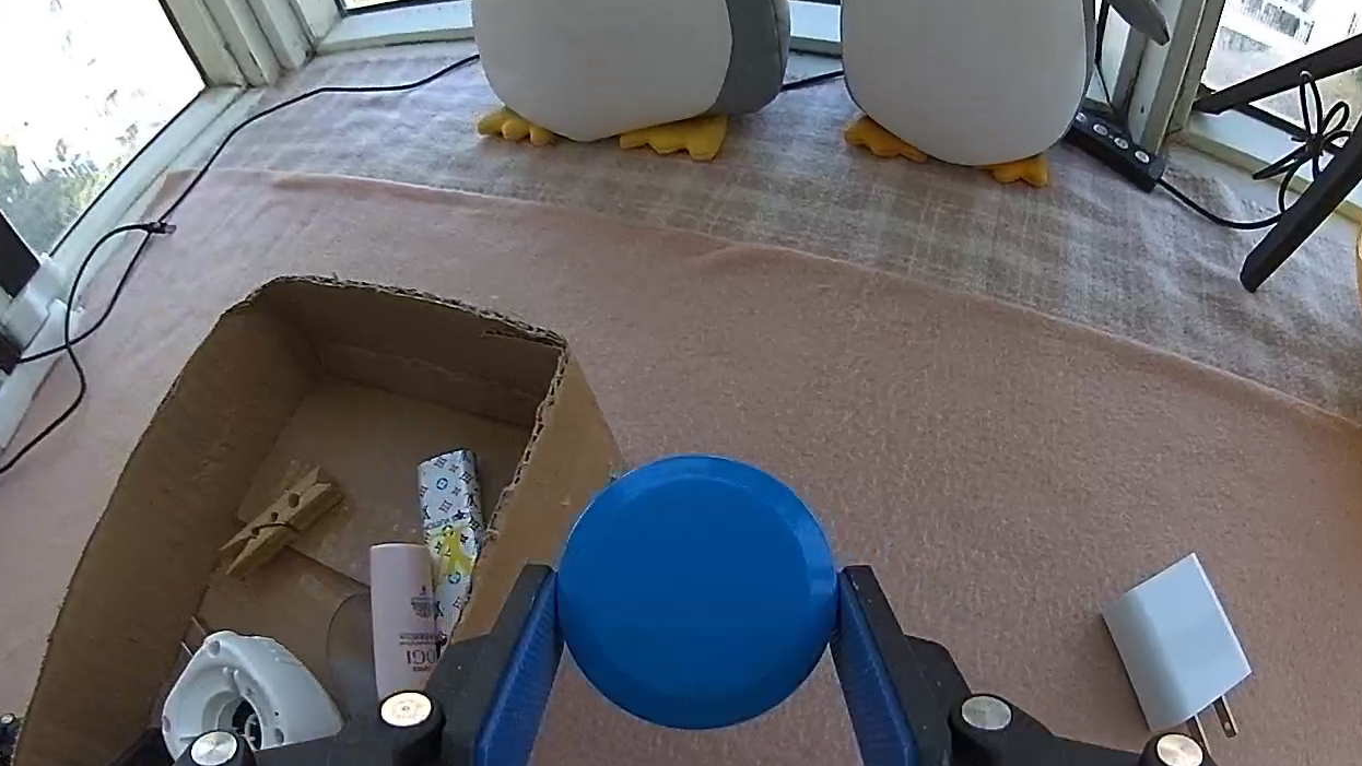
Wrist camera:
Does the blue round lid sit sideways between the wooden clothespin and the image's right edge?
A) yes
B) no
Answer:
A)
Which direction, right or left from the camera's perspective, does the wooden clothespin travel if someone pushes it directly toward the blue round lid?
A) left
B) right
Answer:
B)
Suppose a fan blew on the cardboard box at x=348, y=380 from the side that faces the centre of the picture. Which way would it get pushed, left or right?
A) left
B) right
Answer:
A)
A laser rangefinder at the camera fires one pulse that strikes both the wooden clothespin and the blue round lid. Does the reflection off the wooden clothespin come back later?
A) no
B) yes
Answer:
B)
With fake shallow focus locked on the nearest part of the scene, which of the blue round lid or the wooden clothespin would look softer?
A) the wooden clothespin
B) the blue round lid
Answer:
A)
